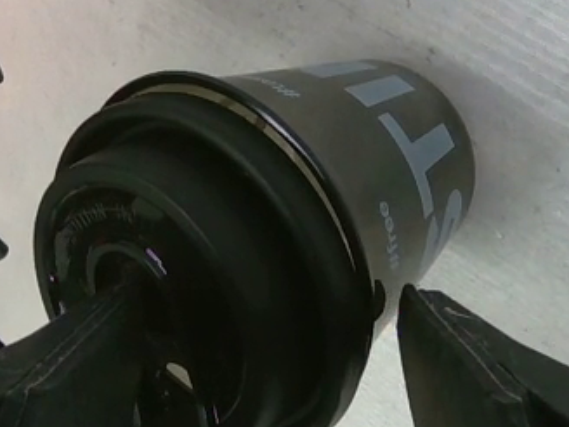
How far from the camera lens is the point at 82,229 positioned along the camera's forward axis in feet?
0.478

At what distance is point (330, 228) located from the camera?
135 millimetres

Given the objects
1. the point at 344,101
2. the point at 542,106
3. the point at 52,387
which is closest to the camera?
the point at 52,387

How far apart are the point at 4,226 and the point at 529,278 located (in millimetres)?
309

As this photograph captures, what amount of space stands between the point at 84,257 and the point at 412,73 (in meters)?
0.115

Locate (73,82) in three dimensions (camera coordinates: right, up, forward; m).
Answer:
(-0.099, 0.062, 0.317)

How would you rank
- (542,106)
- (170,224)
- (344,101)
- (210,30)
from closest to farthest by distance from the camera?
(170,224)
(344,101)
(542,106)
(210,30)

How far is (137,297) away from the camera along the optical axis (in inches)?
5.51

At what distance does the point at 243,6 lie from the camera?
0.244m

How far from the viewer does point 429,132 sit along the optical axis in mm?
183

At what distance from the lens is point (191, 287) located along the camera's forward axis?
13.0cm

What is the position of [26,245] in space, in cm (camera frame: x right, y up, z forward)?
(-14.9, -1.8, 39.4)

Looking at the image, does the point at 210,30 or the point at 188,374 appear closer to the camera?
the point at 188,374

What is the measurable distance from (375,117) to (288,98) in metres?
0.028

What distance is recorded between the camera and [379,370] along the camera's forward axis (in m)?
0.264

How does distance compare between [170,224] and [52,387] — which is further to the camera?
[170,224]

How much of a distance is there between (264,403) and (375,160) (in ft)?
0.190

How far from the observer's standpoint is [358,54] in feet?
0.732

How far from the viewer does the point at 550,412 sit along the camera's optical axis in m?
0.079

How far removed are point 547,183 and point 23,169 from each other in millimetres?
277

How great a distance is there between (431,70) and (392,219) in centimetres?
7.6

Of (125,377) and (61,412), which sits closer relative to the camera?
(61,412)

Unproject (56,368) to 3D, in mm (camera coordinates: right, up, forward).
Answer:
(-32, -22, 96)
